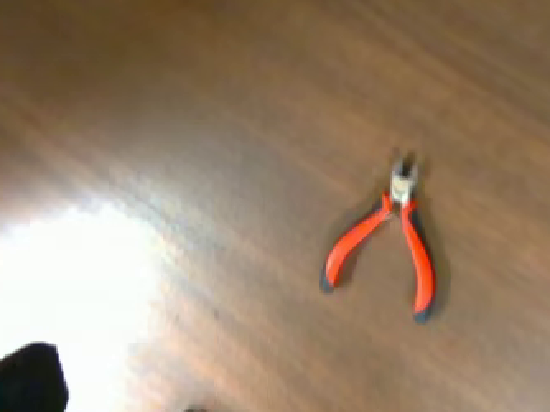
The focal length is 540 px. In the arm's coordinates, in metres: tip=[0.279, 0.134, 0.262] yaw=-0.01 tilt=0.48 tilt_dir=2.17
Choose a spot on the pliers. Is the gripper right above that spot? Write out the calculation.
Pliers: at (397, 196)
Where the gripper would land: (436, 206)
Error right in the image ≈ -0.024 m
Error up in the image ≈ 0.007 m
Image right, in the arm's axes = (cos(yaw), sin(yaw)) = (cos(-0.01), sin(-0.01)) = (1.000, -0.010)
Image up, in the arm's axes = (-sin(yaw), cos(yaw)) = (0.010, 1.000)
Move = error right * image right + error up * image up = -0.024 * (1.000, -0.010) + 0.007 * (0.010, 1.000) = (-0.024, 0.007) m
New position = tip + move = (0.279, 0.134) + (-0.024, 0.007) = (0.255, 0.141) m
Distance to move = sqrt((-0.024)^2 + 0.007^2) = 0.025 m
Lined up (within 0.02 m)? 0.025 >= 0.02, so no
